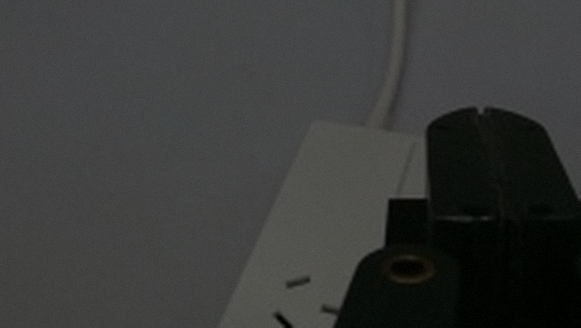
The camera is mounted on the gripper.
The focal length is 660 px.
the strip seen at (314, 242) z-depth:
22.8 centimeters.
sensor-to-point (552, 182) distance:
8.0 centimeters.
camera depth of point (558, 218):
7.2 centimeters.
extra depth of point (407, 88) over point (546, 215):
22.3 centimeters.
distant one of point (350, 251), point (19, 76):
Point (19, 76).
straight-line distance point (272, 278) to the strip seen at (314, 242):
1.8 centimeters.
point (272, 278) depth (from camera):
22.2 centimeters.
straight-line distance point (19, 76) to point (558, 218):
31.8 centimeters.
